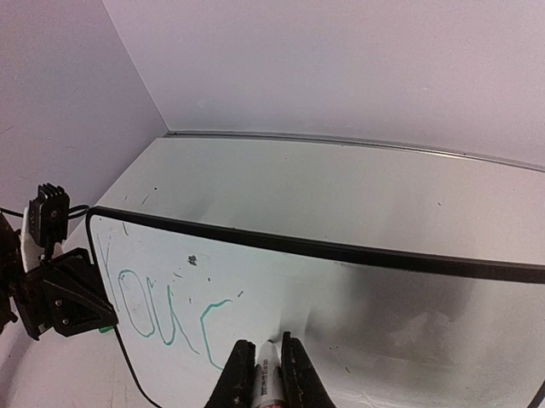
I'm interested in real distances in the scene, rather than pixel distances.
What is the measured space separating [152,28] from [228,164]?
34.0 cm

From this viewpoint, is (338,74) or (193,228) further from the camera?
(338,74)

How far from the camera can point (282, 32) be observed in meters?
0.408

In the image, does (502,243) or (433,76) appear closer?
(502,243)

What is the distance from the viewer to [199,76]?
0.557m

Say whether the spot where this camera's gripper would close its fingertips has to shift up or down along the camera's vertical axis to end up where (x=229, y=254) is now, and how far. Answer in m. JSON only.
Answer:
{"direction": "up", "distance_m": 0.029}

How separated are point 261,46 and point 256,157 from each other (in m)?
0.195

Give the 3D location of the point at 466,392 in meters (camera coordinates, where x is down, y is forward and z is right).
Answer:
(0.081, 0.088, 0.086)

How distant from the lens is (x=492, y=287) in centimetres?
7.7

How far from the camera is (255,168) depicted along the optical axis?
0.488m

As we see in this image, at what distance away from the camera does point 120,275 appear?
0.189 metres

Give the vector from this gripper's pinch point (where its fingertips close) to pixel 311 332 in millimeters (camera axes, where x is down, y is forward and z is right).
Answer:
(5, 26, 18)

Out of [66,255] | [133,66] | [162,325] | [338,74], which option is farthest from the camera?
[133,66]

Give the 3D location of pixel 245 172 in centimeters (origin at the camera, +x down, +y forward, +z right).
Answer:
(-5.6, 48.9, -3.4)

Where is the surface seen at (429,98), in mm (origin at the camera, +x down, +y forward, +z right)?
(-159, 369, 242)

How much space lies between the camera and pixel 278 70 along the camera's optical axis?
0.465 meters

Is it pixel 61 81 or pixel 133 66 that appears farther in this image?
pixel 133 66

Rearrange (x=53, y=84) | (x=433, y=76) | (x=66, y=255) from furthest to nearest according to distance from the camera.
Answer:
(x=53, y=84) > (x=433, y=76) > (x=66, y=255)

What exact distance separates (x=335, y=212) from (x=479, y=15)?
0.327m

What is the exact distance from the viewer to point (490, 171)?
33.6 cm

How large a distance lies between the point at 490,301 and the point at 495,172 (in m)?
0.363

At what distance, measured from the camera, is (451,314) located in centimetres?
8.7

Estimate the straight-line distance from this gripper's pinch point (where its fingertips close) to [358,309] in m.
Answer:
0.037

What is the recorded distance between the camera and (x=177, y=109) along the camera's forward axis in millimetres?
668

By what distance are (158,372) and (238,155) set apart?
400 mm

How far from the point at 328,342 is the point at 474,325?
0.204 ft

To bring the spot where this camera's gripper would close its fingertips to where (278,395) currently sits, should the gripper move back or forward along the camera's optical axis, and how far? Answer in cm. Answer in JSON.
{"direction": "back", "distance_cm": 3.0}
